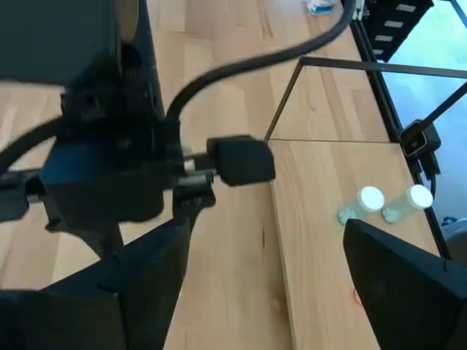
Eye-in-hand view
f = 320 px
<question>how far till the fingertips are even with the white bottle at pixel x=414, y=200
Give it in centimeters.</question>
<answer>Approximately 20.9 centimeters</answer>
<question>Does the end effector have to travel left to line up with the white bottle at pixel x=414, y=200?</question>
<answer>No</answer>
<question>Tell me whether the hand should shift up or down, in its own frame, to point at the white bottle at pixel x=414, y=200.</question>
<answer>Down</answer>
